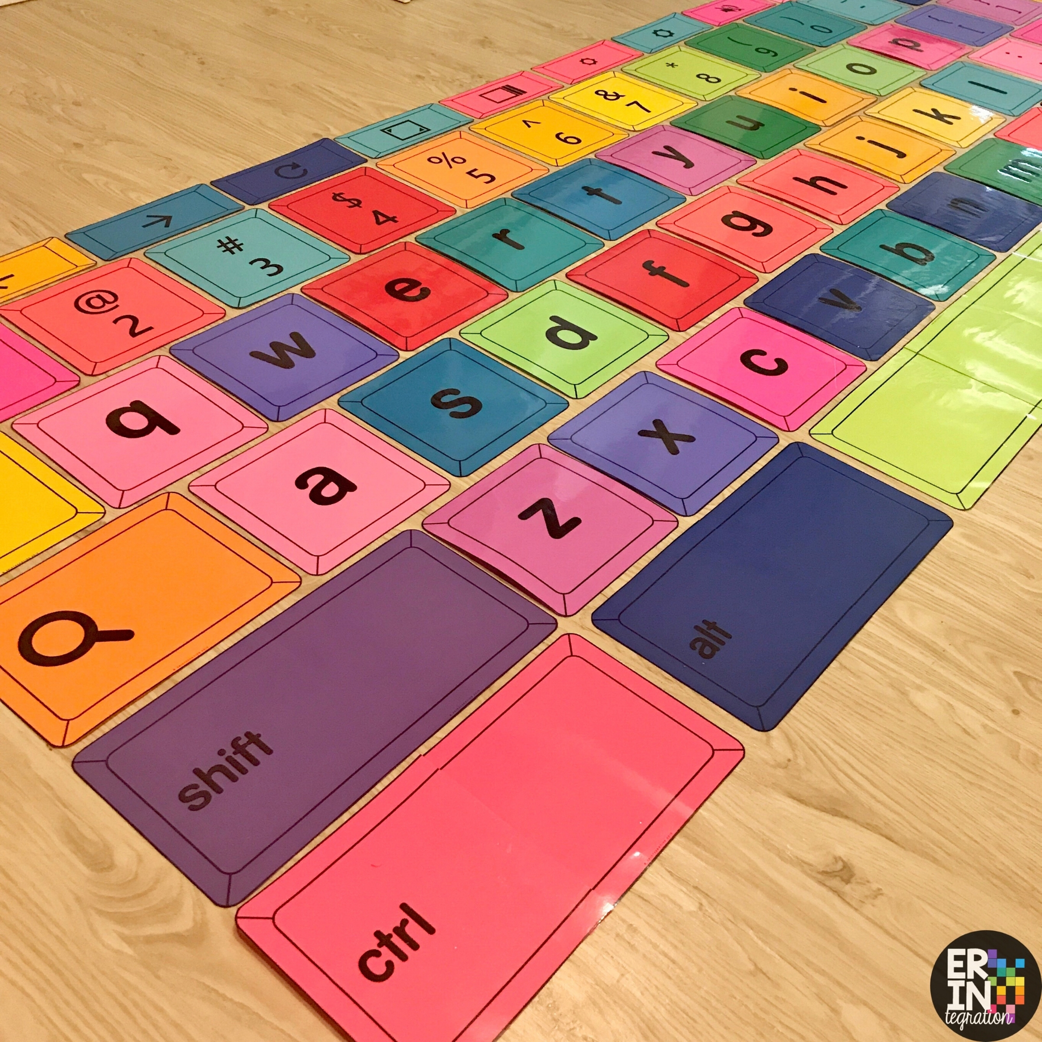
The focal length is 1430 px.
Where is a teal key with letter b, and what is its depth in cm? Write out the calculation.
Location: (911, 253)
Opposite edges: (823, 243), (981, 270)
Apparent size = √((981 − 823)² + (270 − 243)²) = 160 px
Actual size ≈ 24.0 cm
Depth = focal length × actual size / apparent size = 1430 × 24.0 / 160 = 214.5 cm
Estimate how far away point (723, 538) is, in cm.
166.9
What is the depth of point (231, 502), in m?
1.663
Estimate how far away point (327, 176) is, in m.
2.221
